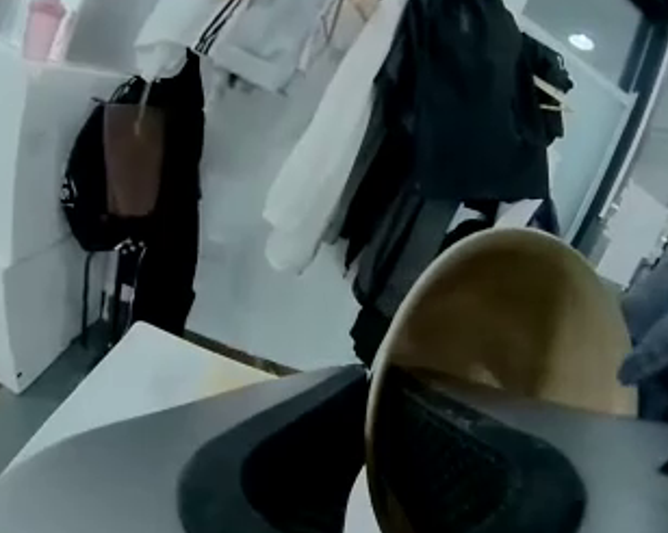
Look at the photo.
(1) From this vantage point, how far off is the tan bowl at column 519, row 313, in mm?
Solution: About 130 millimeters.
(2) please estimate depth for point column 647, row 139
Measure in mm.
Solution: About 1180 millimeters.
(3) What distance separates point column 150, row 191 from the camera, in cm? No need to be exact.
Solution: About 76 centimeters.
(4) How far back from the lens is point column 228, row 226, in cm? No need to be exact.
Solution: About 111 centimeters.
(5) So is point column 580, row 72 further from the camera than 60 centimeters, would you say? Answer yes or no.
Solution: Yes.
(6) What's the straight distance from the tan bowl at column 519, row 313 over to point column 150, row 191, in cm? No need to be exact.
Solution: About 86 centimeters.
